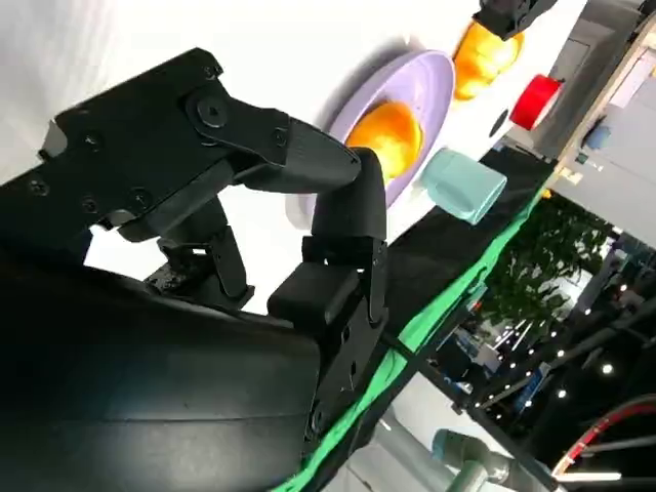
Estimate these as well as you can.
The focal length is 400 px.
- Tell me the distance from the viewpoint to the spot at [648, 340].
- ~434.3 centimetres
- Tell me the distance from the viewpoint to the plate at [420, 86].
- ~37.1 centimetres
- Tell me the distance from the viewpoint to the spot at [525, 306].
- ~427.3 centimetres
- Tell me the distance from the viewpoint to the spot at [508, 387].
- ~479.8 centimetres
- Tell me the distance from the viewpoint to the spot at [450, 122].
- ~51.8 centimetres
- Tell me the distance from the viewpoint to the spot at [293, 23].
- ~21.8 centimetres
